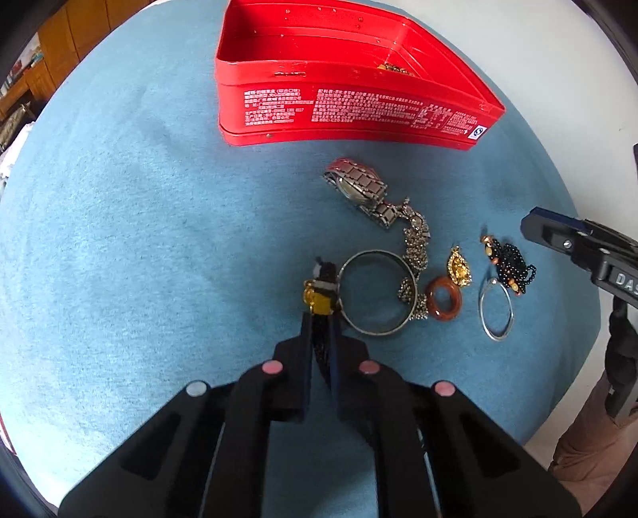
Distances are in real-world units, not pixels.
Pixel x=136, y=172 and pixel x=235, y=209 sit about 0.085 meters from each other.
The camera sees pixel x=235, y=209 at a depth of 0.133 meters.
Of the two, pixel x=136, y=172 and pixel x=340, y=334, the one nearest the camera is pixel x=340, y=334.
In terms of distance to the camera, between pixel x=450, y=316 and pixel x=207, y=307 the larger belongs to pixel x=450, y=316.
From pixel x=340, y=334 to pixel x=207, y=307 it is 0.069 meters.
